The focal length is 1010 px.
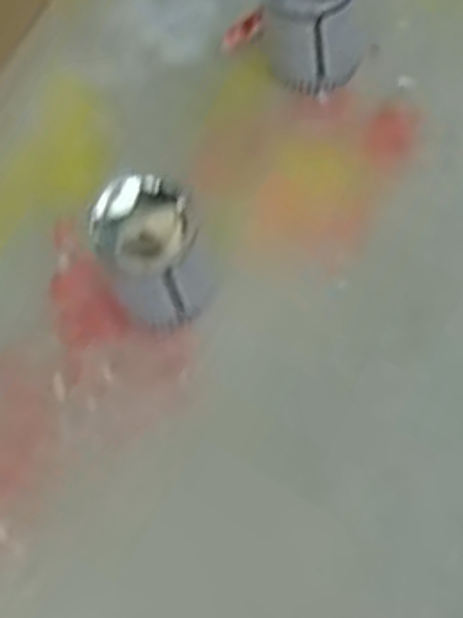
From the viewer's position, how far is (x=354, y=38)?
5.514 feet

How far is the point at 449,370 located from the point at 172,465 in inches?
17.57

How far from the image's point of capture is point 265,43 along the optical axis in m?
1.793

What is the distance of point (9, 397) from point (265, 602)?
1.566ft

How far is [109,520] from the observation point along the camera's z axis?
58.57 inches

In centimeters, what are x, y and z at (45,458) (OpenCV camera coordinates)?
(-26.8, 21.5, 150.6)

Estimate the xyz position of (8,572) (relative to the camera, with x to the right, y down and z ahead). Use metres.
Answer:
(-0.306, 0.362, 1.447)

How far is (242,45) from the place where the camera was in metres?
1.821

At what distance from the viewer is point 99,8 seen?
1755mm

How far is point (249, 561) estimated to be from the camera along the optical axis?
148.1 cm

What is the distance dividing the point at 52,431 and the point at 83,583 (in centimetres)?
22.2

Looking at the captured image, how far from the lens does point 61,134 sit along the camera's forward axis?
1.652 m

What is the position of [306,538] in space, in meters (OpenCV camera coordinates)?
(0.111, 0.334, 1.489)

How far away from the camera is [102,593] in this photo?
1442 mm

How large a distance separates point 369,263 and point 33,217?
0.529 metres

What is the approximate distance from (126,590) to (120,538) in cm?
7.3

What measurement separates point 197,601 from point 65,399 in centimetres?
35.2

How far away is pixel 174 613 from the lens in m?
1.444
